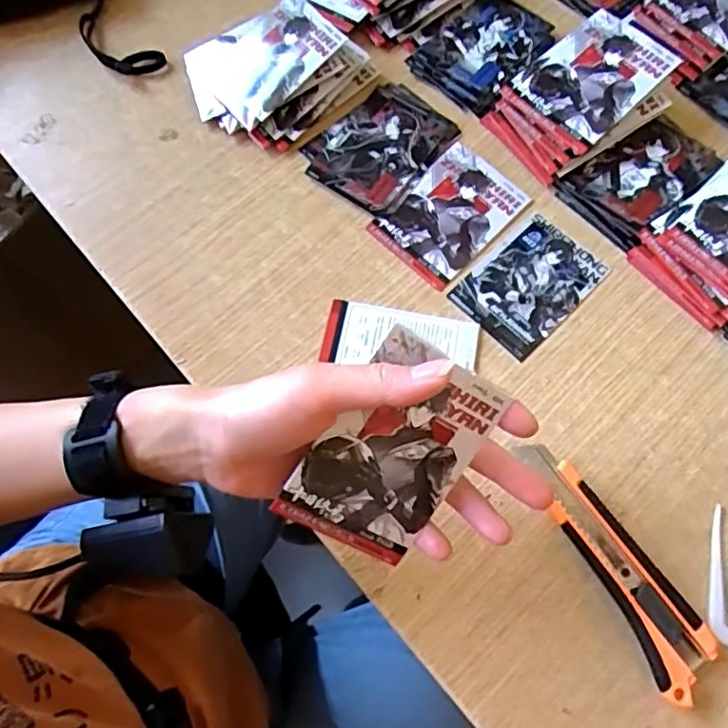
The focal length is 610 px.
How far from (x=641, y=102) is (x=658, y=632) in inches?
13.89

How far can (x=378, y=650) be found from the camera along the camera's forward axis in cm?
58.1

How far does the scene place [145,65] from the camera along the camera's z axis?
19.52 inches

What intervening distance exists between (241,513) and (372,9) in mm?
478

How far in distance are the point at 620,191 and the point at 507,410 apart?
23.8 cm

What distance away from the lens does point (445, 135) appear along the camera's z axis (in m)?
0.47

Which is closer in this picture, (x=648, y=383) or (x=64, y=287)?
(x=648, y=383)

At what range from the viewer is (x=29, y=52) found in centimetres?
52.1

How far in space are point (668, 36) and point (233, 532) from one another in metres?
0.59

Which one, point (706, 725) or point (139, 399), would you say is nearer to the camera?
point (139, 399)

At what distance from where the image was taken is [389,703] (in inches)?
21.79

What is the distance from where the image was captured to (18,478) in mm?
322

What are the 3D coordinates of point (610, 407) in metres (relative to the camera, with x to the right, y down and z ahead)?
(0.161, 0.027, 0.404)

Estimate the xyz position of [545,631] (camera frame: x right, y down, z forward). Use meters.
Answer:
(0.104, 0.152, 0.366)

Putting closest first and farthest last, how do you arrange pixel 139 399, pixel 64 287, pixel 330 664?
pixel 139 399 → pixel 330 664 → pixel 64 287

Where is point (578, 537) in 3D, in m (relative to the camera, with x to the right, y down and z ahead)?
(0.126, 0.101, 0.371)

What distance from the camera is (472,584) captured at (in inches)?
14.67

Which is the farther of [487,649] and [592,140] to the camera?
[592,140]

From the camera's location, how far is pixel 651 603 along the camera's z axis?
356 mm

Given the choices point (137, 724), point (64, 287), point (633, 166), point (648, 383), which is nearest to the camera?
point (137, 724)

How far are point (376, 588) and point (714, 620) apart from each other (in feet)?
0.63

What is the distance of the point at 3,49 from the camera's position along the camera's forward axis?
525mm
